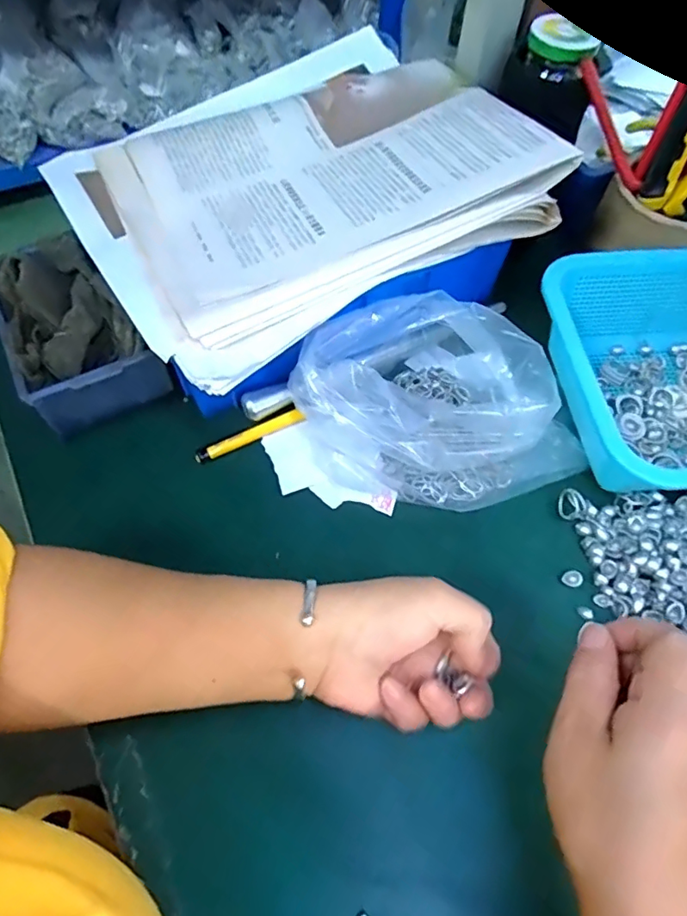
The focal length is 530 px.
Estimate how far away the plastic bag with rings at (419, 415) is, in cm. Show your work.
Endpoints: (316, 463), (554, 375)
Actual span ≈ 17.7 cm
Apparent span = √((554 - 316)² + (463 - 375)²) = 254 px
Depth = focal length × actual span / apparent span = 530 × 17.7 / 254 = 36.9 cm
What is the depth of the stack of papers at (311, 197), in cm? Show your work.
Endpoints: (148, 345), (558, 135)
Actual span ≈ 32.1 cm
Apparent span = √((558 - 148)² + (345 - 135)²) = 461 px
Depth = focal length × actual span / apparent span = 530 × 32.1 / 461 = 36.9 cm
